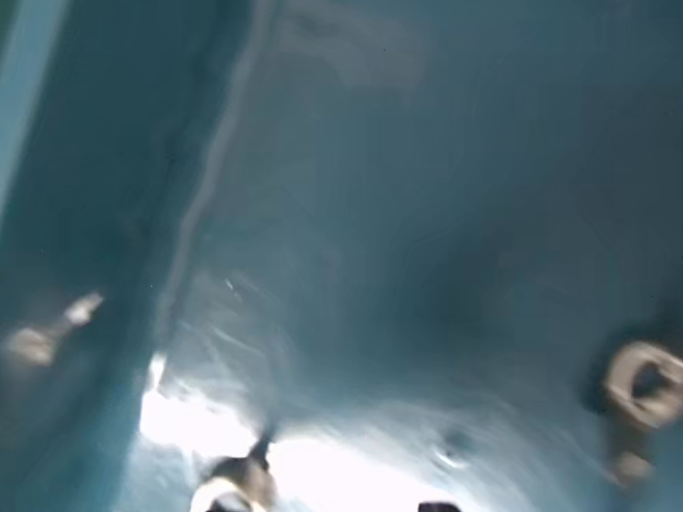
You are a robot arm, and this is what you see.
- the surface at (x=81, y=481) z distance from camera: 151 mm
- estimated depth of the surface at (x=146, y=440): 157 mm
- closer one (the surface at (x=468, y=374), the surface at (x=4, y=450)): the surface at (x=4, y=450)
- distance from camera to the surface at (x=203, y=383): 156 mm
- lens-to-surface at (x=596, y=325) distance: 156 mm
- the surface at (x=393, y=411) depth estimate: 158 mm
